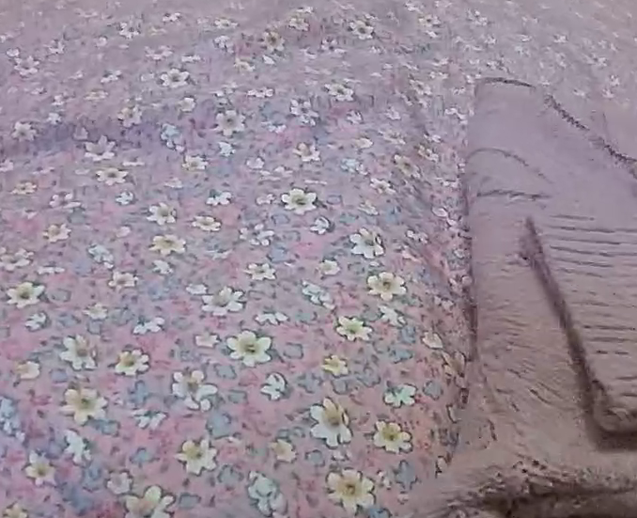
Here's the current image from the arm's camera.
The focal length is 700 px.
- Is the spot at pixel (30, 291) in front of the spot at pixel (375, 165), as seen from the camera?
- yes
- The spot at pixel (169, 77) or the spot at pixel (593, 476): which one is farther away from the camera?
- the spot at pixel (169, 77)
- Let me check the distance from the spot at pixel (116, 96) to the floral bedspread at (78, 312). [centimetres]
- 12.6 centimeters
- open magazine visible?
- no
